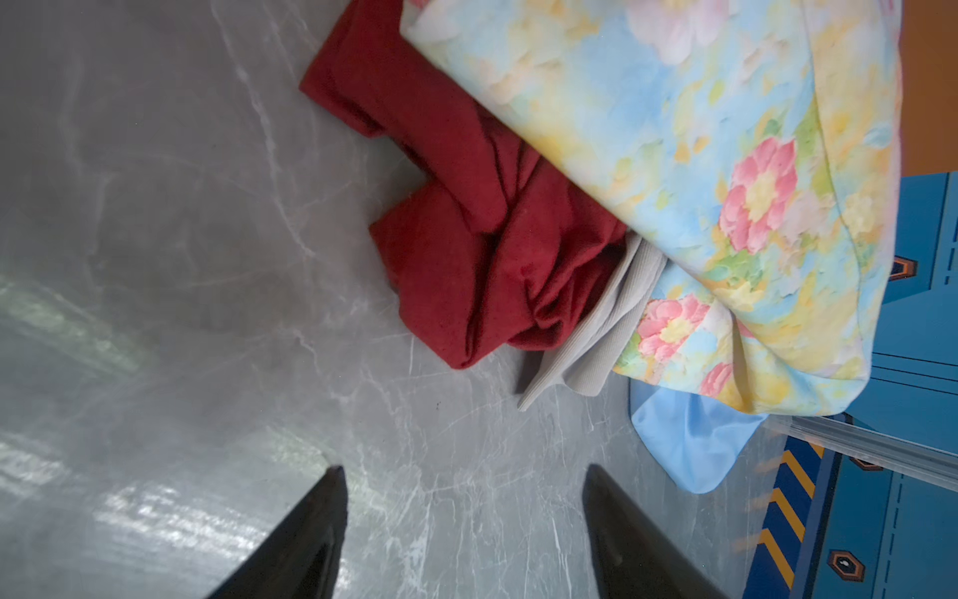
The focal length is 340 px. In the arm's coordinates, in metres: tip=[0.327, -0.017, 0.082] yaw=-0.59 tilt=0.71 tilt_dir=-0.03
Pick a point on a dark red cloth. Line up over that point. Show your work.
Dark red cloth: pixel (500, 248)
Spot straight below the gripper: (373, 401)
Offset right in the image ≈ 0.045 m
Offset up in the image ≈ 0.064 m
Image right, in the arm's axes = (cos(yaw), sin(yaw)) = (cos(-0.59), sin(-0.59)) = (0.831, -0.556)
Image up, in the arm's axes = (-sin(yaw), cos(yaw)) = (0.556, 0.831)
Move = offset right × image right + offset up × image up = 0.045 × (0.831, -0.556) + 0.064 × (0.556, 0.831) = (0.073, 0.028) m
Target = tip + move = (0.327, -0.017) + (0.073, 0.028) = (0.400, 0.011) m
Length of the move = √(0.073² + 0.028²) = 0.078 m
Already lined up (within 0.02 m)? 0.078 ≥ 0.02, so no
